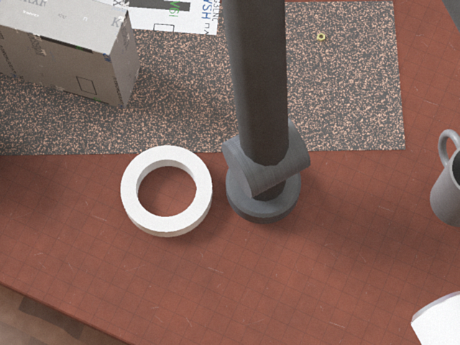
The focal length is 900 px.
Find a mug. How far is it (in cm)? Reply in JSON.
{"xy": [446, 183], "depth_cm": 104.6}
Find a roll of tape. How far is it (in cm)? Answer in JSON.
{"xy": [155, 162], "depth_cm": 112.7}
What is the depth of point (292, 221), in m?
1.124
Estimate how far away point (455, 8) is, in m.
0.417
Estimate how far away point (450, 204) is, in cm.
106.7
